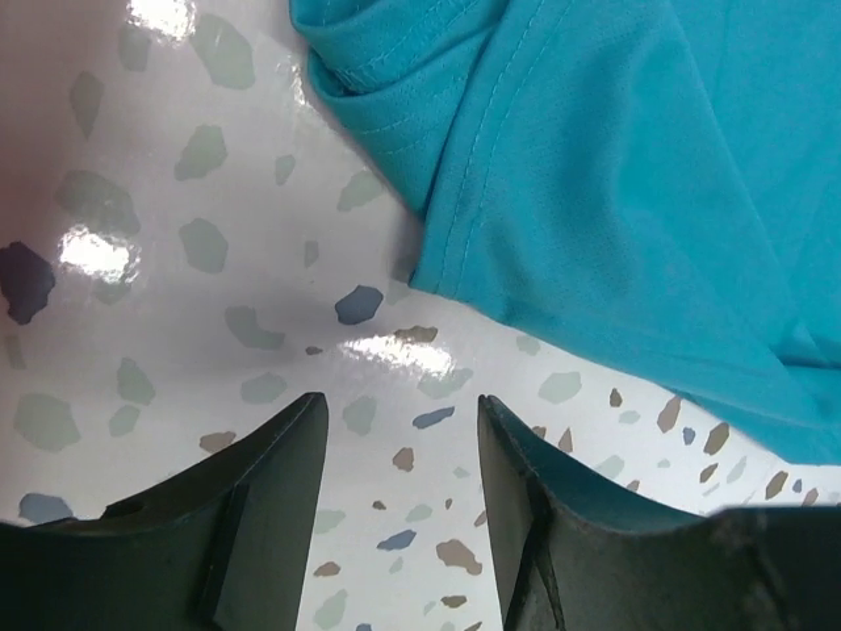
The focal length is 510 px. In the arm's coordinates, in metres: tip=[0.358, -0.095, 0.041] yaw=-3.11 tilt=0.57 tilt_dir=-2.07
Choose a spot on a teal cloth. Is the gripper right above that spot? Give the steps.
Teal cloth: pixel (618, 167)
Spot straight below the gripper: (377, 363)
Error right in the image: about 0.072 m
Error up in the image: about 0.065 m
Image right, in the arm's axes = (cos(yaw), sin(yaw)) = (cos(-3.11), sin(-3.11)) = (-1.000, -0.032)
Image up, in the arm's axes = (-sin(yaw), cos(yaw)) = (0.032, -1.000)
Move = error right * image right + error up * image up = 0.072 * (-1.000, -0.032) + 0.065 * (0.032, -1.000) = (-0.070, -0.067) m
New position = tip + move = (0.358, -0.095) + (-0.070, -0.067) = (0.288, -0.162) m
Length of the move = sqrt((-0.070)^2 + (-0.067)^2) = 0.097 m
Lined up (within 0.02 m)? 0.097 >= 0.02, so no
